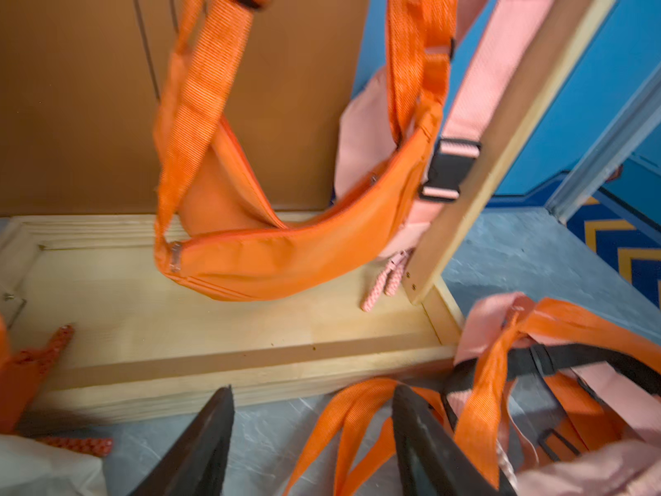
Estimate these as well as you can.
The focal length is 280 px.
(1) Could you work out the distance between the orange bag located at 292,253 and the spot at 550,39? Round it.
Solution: Somewhere around 26 cm.
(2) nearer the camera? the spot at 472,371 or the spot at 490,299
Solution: The spot at 472,371, it seems.
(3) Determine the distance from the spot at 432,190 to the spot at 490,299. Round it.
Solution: 15 cm or so.
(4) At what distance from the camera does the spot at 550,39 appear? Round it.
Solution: Maybe 22 cm.
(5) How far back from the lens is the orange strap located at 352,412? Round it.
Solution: Maybe 30 cm.
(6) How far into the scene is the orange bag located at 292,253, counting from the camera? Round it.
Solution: I'd say 28 cm.
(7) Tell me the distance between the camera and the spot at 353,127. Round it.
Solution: About 40 cm.
